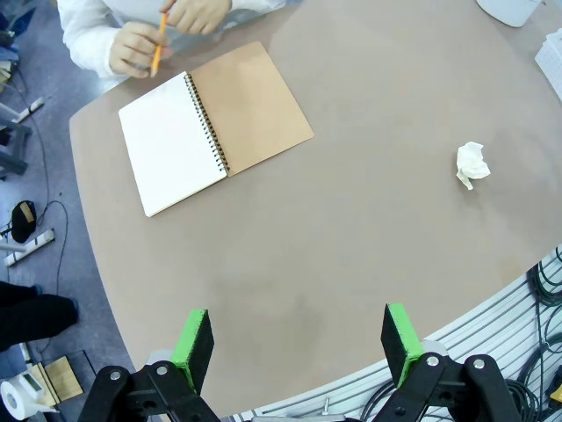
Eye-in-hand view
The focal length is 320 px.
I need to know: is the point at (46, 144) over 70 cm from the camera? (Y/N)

Y

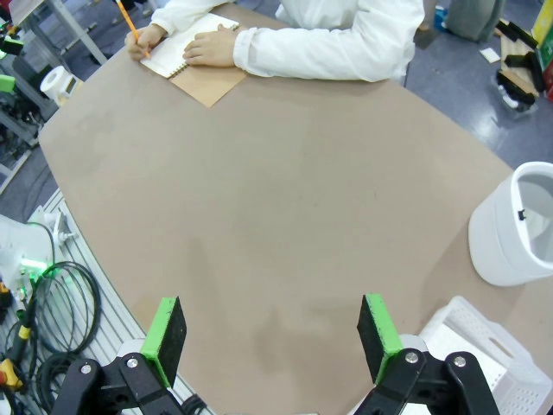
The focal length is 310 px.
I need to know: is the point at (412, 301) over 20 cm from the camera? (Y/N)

Y

